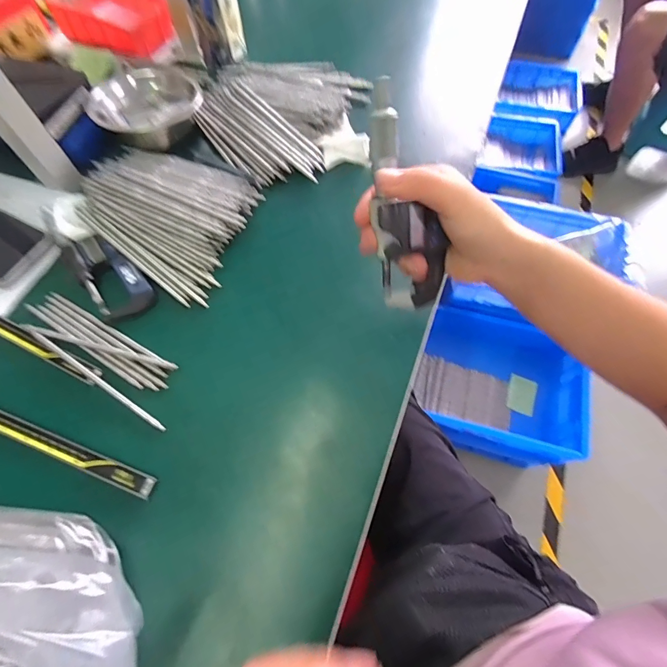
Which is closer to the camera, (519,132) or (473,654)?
(473,654)

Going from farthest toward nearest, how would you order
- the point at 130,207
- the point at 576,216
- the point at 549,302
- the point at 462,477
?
the point at 576,216 > the point at 462,477 > the point at 130,207 > the point at 549,302

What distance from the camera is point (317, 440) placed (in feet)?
1.213

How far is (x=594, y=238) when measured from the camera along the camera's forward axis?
0.887m

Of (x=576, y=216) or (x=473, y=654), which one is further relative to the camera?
(x=576, y=216)

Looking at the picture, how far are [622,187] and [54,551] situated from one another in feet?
5.783

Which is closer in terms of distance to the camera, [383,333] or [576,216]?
[383,333]

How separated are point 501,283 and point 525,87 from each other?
1610 millimetres

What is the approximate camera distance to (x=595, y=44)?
1.539m

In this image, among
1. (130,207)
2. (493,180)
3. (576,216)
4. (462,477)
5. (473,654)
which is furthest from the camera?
(493,180)

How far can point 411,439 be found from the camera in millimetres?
510

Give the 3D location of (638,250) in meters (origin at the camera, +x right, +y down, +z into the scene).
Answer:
(1.175, -0.319, 1.434)

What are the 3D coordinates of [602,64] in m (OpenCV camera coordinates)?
(1.097, -1.097, 1.515)

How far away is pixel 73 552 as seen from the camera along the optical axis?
9.67 inches

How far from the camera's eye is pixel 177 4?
490mm

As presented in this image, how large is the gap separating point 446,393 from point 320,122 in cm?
68.1

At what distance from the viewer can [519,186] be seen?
123.5cm

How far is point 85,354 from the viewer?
0.346m

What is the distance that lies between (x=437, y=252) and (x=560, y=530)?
0.903 m

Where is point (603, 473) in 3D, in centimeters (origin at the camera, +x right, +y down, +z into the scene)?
(63.5, 32.8, 87.3)

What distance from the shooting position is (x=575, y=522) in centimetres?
86.7

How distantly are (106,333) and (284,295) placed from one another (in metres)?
0.174

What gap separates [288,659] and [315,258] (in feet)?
1.077
